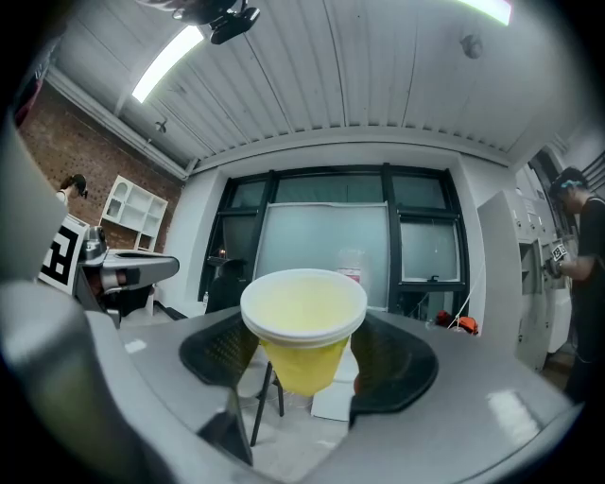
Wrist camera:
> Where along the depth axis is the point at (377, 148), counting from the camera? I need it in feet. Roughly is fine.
5 feet.
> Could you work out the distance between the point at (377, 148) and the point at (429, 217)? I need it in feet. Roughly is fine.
3 feet.
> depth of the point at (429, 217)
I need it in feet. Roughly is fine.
4 feet.
